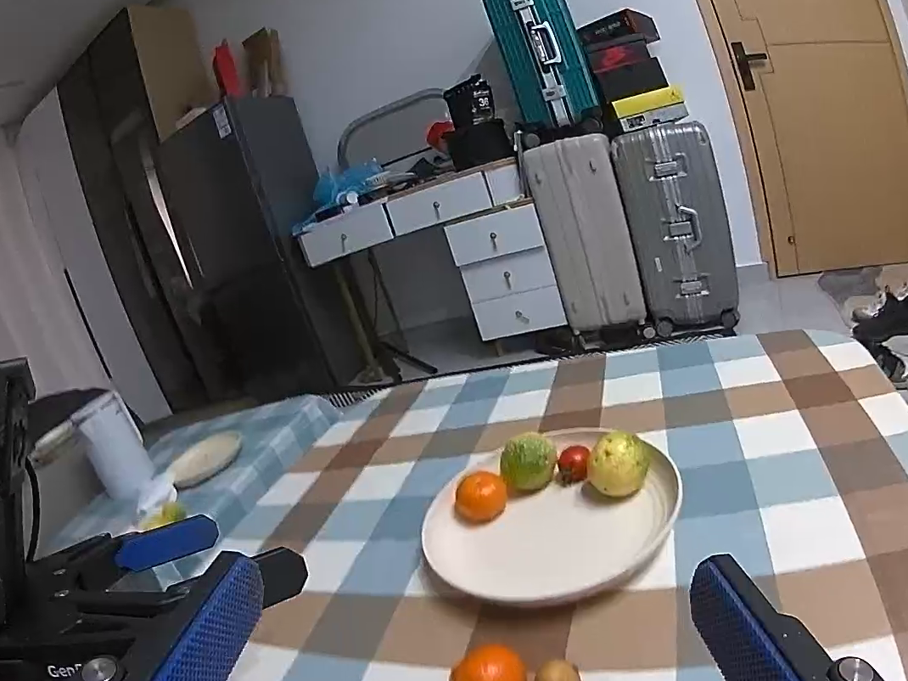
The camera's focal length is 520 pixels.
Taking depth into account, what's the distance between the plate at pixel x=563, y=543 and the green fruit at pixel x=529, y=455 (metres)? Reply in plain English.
In the real scene, the plate at pixel x=563, y=543 and the green fruit at pixel x=529, y=455 are separated by 0.083 metres, point to point.
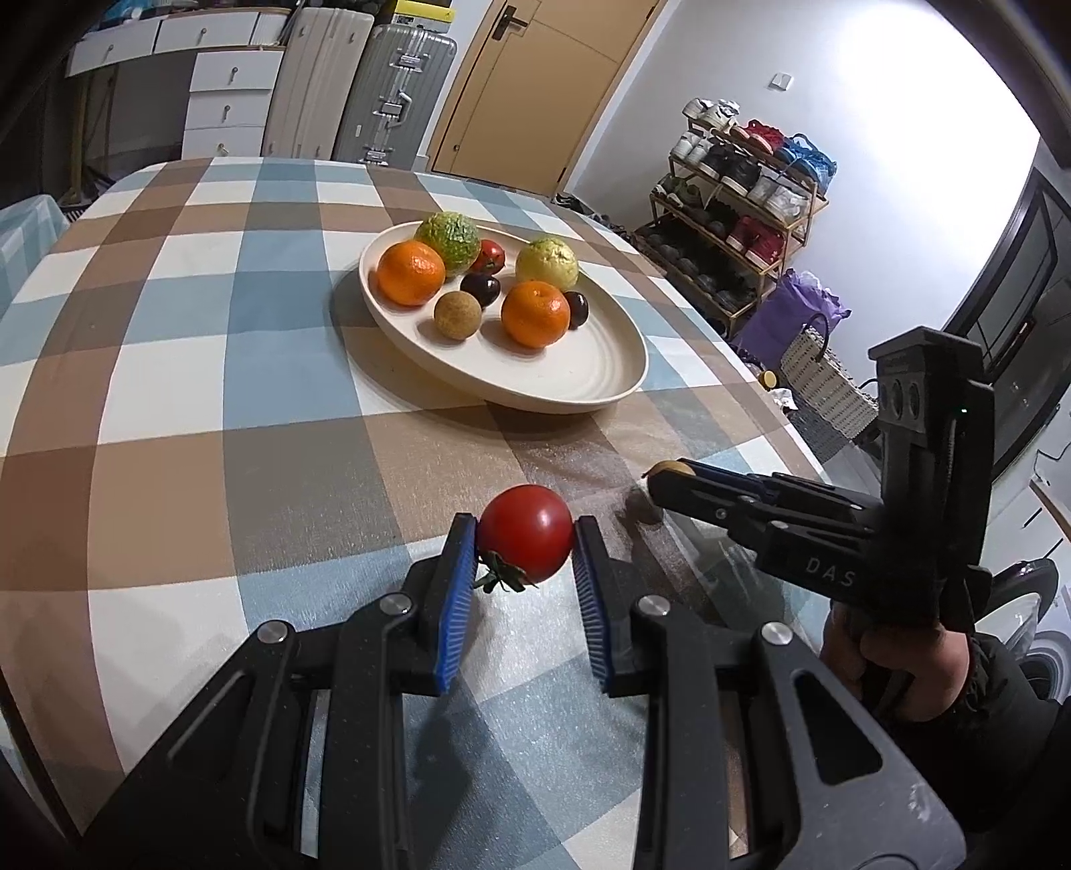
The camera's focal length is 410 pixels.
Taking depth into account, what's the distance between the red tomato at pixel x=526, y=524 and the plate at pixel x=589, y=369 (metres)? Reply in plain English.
In the real scene, the red tomato at pixel x=526, y=524 and the plate at pixel x=589, y=369 are separated by 0.177 metres, point to point.
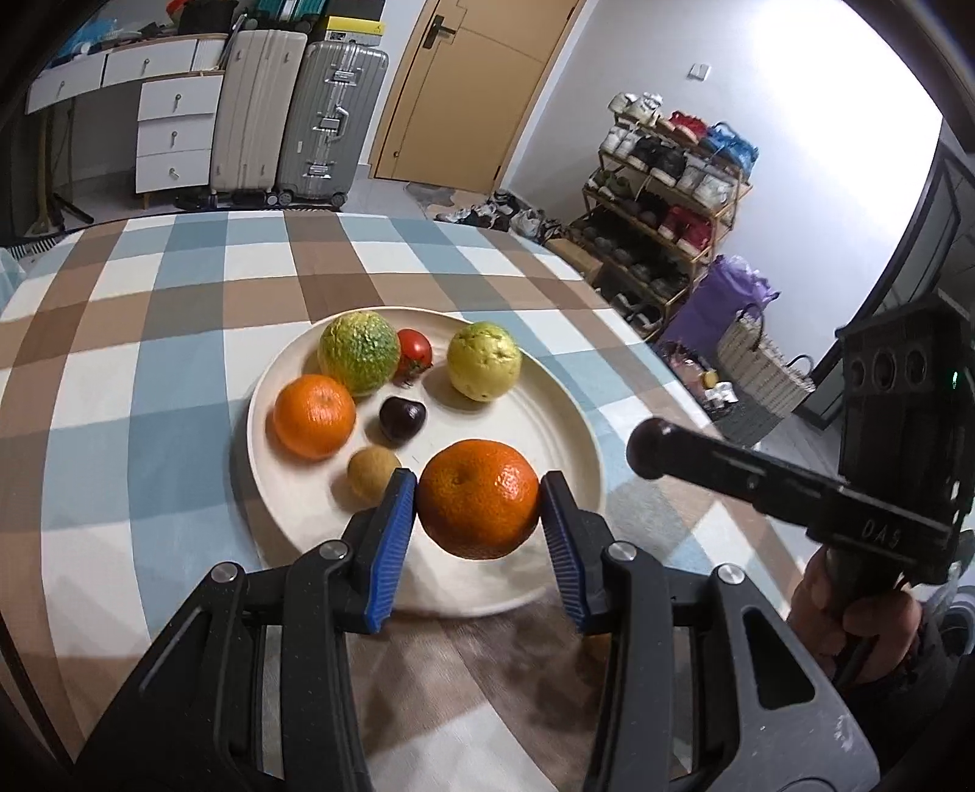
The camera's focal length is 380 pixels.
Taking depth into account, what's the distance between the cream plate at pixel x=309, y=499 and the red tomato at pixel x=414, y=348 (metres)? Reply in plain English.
In the real scene, the cream plate at pixel x=309, y=499 and the red tomato at pixel x=414, y=348 are separated by 0.113 metres, point to point.
